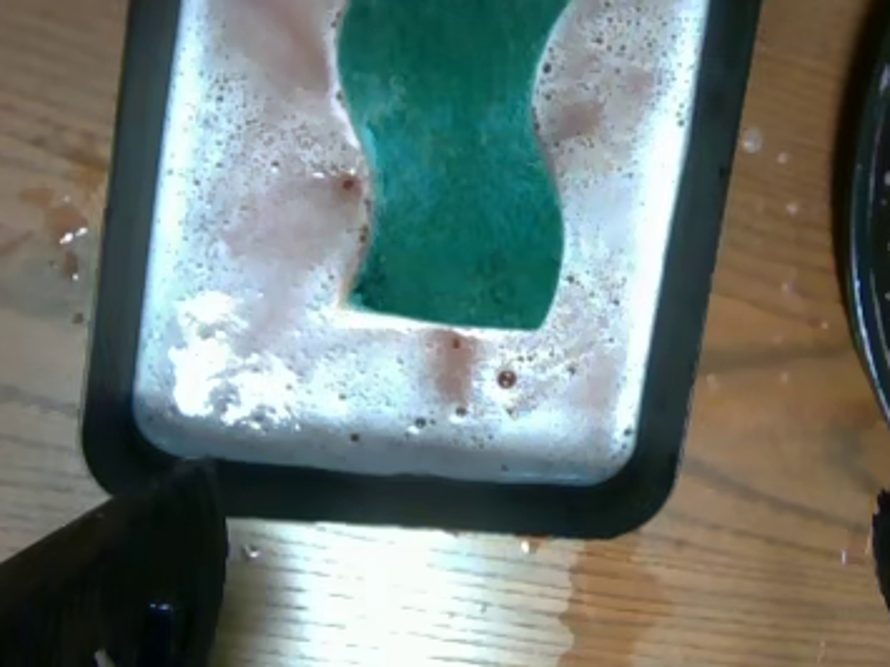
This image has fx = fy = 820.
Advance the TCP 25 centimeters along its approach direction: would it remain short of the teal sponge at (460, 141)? No
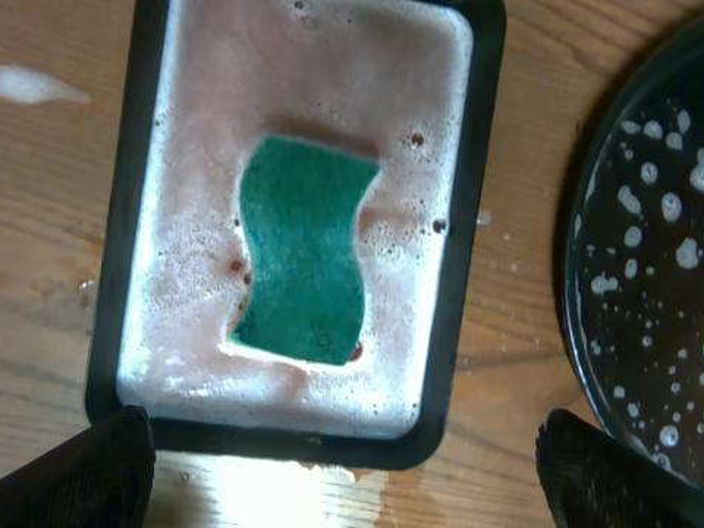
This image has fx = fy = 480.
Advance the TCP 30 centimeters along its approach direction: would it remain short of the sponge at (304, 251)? No
